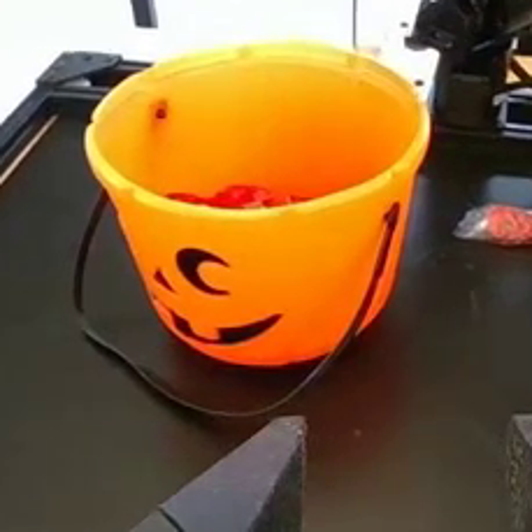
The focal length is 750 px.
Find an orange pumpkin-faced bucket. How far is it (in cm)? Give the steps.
Pixel: (284, 117)
Endpoints: (220, 52), (345, 334)
Apparent size = √((345 - 220)² + (334 - 52)²) = 308 px
True size ≈ 18.8 cm
Depth = focal length · true size / apparent size = 750 · 18.8 / 308 = 45.8 cm
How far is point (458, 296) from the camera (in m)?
0.49
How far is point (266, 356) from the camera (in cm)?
42.5
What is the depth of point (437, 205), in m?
0.56
